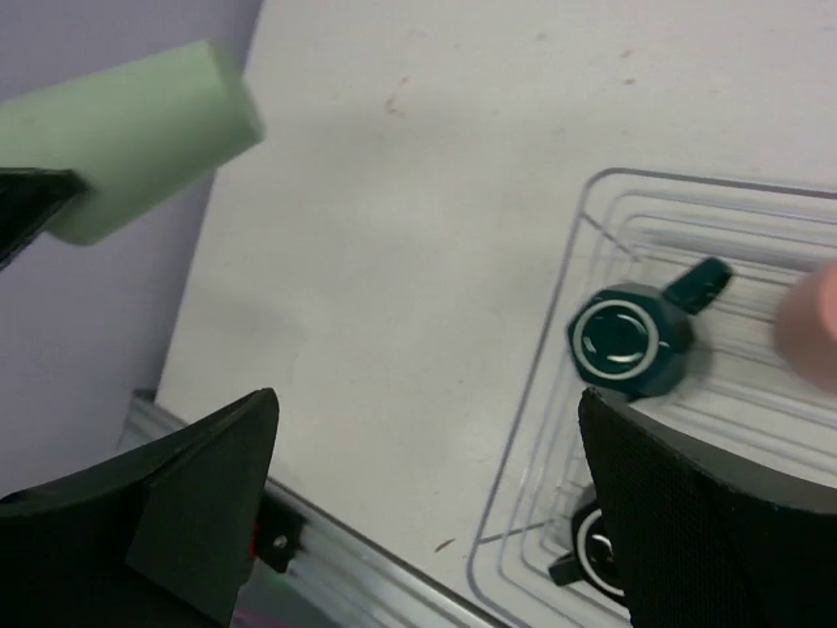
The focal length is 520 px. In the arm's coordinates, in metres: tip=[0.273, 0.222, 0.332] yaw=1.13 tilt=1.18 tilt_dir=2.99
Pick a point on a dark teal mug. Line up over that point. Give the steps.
Dark teal mug: pixel (632, 334)
Where the gripper would land: (656, 415)
Offset right in the image ~ 0.018 m (as if seen from straight overhead; perspective puts the point's pixel left of the landing spot)
Offset up in the image ~ 0.043 m
Image right, in the arm's axes = (cos(yaw), sin(yaw)) = (cos(1.13), sin(1.13)) = (0.427, 0.904)
Image up, in the arm's axes = (-sin(yaw), cos(yaw)) = (-0.904, 0.427)
Move = offset right * image right + offset up * image up = 0.018 * (0.427, 0.904) + 0.043 * (-0.904, 0.427) = (-0.031, 0.035) m
Target = tip + move = (0.273, 0.222) + (-0.031, 0.035) = (0.242, 0.257) m
Length of the move = sqrt((-0.031)**2 + 0.035**2) = 0.047 m
Lined up before the move (within 0.02 m)? 0.047 >= 0.02, so no
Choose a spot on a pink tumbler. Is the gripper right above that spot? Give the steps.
Pink tumbler: pixel (806, 317)
Where the gripper would land: (656, 415)
Offset right in the image ~ 0.100 m
Offset up in the image ~ 0.043 m
Image right, in the arm's axes = (cos(yaw), sin(yaw)) = (cos(1.13), sin(1.13)) = (0.427, 0.904)
Image up, in the arm's axes = (-sin(yaw), cos(yaw)) = (-0.904, 0.427)
Move = offset right * image right + offset up * image up = 0.100 * (0.427, 0.904) + 0.043 * (-0.904, 0.427) = (0.004, 0.109) m
Target = tip + move = (0.273, 0.222) + (0.004, 0.109) = (0.277, 0.331) m
Length of the move = sqrt(0.004**2 + 0.109**2) = 0.109 m
Lined up (within 0.02 m)? 0.109 >= 0.02, so no
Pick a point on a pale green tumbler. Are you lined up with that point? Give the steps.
Pale green tumbler: pixel (140, 127)
Where the gripper would land: (656, 415)
Offset right in the image ~ -0.172 m
Offset up in the image ~ 0.140 m
Image right, in the arm's axes = (cos(yaw), sin(yaw)) = (cos(1.13), sin(1.13)) = (0.427, 0.904)
Image up, in the arm's axes = (-sin(yaw), cos(yaw)) = (-0.904, 0.427)
Move = offset right * image right + offset up * image up = -0.172 * (0.427, 0.904) + 0.140 * (-0.904, 0.427) = (-0.200, -0.096) m
Target = tip + move = (0.273, 0.222) + (-0.200, -0.096) = (0.073, 0.126) m
Length of the move = sqrt((-0.200)**2 + (-0.096)**2) = 0.222 m
Lined up (within 0.02 m)? 0.222 >= 0.02, so no
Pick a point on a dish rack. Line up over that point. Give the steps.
Dish rack: pixel (646, 225)
Where the gripper would land: (656, 415)
Offset right in the image ~ 0.007 m
Offset up in the image ~ 0.157 m
Image right, in the arm's axes = (cos(yaw), sin(yaw)) = (cos(1.13), sin(1.13)) = (0.427, 0.904)
Image up, in the arm's axes = (-sin(yaw), cos(yaw)) = (-0.904, 0.427)
Move = offset right * image right + offset up * image up = 0.007 * (0.427, 0.904) + 0.157 * (-0.904, 0.427) = (-0.139, 0.073) m
Target = tip + move = (0.273, 0.222) + (-0.139, 0.073) = (0.134, 0.295) m
Length of the move = sqrt((-0.139)**2 + 0.073**2) = 0.157 m
Lined up before the move (within 0.02 m)? 0.157 >= 0.02, so no
